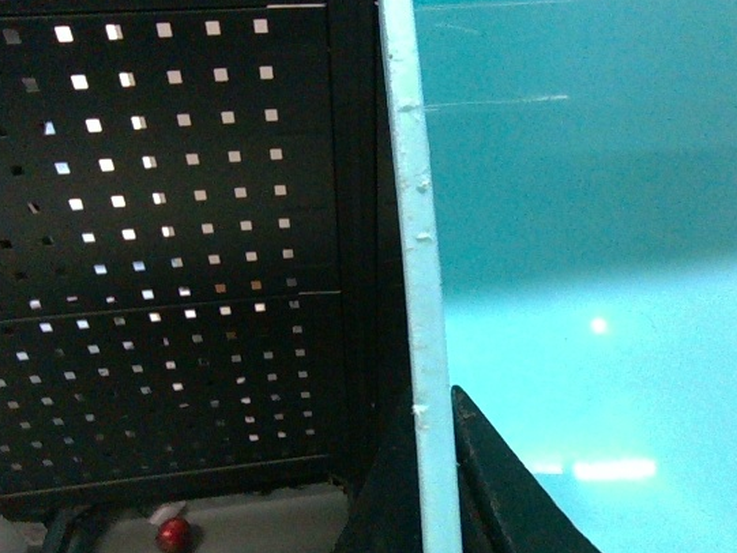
Q1. Find the depth of the small red knob near (x=176, y=535).
A1. About 102 cm from the camera.

Q2. Find the depth of the spot at pixel (x=602, y=104).
A2. About 18 cm from the camera.

Q3. Find the depth of the spot at pixel (x=534, y=237).
A3. About 17 cm from the camera.

Q4. Find the depth of the spot at pixel (x=286, y=451).
A4. About 75 cm from the camera.

Q5. Find the depth of the spot at pixel (x=591, y=83).
A5. About 18 cm from the camera.

Q6. Find the depth of the spot at pixel (x=360, y=546).
A6. About 6 cm from the camera.

Q7. I'd like the distance from the camera to the spot at pixel (x=19, y=333).
A7. It's about 58 cm away.

